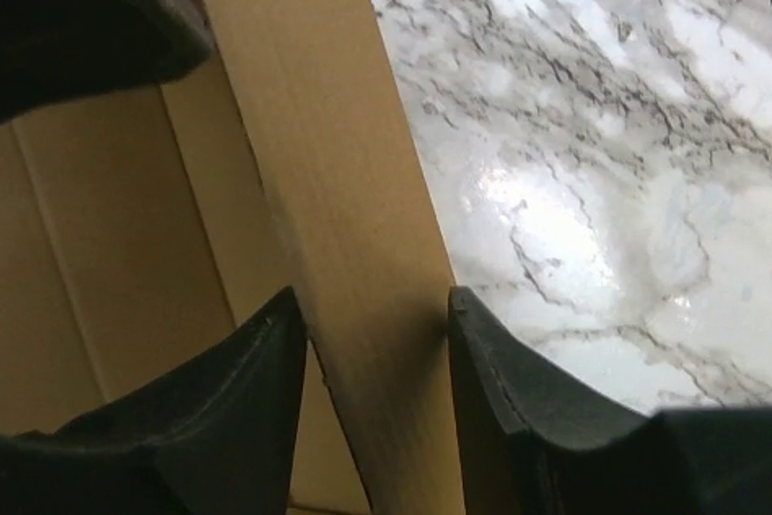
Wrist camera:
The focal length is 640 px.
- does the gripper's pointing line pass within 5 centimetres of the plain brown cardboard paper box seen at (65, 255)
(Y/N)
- N
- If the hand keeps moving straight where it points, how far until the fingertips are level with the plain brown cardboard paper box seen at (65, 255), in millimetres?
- Looks like 36 millimetres.
